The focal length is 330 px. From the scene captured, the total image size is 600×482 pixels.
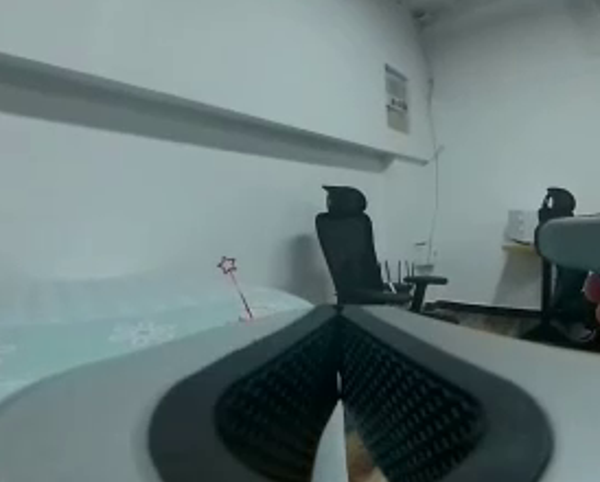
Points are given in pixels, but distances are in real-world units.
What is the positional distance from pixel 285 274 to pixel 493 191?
2.172 meters

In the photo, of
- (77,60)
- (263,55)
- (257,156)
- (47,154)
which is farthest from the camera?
(257,156)

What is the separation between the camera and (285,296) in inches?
47.74

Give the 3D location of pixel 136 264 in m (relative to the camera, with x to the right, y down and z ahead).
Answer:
(-0.700, 0.120, 1.410)

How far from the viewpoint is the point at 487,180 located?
2.870 m

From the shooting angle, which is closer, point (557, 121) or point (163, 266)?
point (163, 266)

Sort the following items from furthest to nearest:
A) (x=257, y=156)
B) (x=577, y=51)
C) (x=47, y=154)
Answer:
(x=577, y=51) > (x=257, y=156) > (x=47, y=154)

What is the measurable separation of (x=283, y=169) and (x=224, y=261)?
127.0cm

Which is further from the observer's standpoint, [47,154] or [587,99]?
[587,99]

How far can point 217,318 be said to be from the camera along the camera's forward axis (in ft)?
3.168

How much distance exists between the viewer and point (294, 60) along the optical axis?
68.88 inches

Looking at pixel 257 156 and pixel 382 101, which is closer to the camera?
pixel 257 156

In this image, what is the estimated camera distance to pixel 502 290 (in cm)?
288.7

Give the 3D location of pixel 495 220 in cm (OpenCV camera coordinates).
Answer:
(185.9, -12.3, 286.0)

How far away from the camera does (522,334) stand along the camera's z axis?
246.6 cm

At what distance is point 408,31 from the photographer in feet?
9.270

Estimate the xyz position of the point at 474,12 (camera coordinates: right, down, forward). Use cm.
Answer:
(187.6, -238.6, 265.6)

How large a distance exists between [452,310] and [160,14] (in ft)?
11.070

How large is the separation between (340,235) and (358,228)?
182mm

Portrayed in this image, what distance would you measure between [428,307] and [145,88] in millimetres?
3037

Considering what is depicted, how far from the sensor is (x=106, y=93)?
3.956 ft

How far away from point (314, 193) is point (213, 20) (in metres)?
1.255

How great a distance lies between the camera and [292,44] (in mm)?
1720
